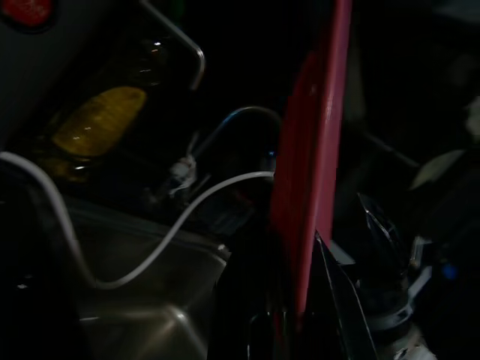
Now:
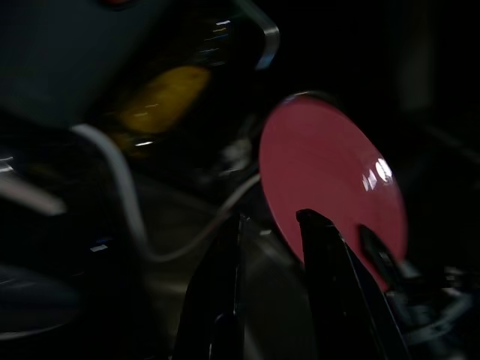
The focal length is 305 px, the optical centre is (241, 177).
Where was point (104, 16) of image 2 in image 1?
[20, 38]
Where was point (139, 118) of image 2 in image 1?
[75, 141]
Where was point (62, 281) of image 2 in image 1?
out of view
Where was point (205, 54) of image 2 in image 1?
[141, 74]
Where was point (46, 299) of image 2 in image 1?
out of view
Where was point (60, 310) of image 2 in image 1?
out of view
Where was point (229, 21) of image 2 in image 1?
[164, 41]
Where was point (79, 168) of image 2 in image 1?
[1, 199]
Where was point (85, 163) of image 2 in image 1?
[9, 193]
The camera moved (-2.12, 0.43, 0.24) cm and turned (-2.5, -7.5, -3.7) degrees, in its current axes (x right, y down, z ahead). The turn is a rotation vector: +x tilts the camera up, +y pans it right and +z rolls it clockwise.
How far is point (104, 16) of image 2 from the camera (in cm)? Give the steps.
Same point in image 1: (20, 38)
Lens distortion: small
Corrected for the turn = (20, 38) rotated by (2.5, 7.5, 3.7) degrees = (81, 21)
Shift in x = 81 - 104 = -23 px
Pixels from centre = 81 - 241 = -160 px
Depth = (focal length * move right - pixels from centre * move ahead) / shift = (305 * (-2.12) - (-160) * 0.24) / (-23) = (-646.6 - (-38.4)) / (-23) = -608.2 / (-23) = 26.4 cm
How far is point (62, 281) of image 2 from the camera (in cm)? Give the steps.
Same point in image 1: out of view, so can't triangulate
Estimated depth ~ 20.0 cm
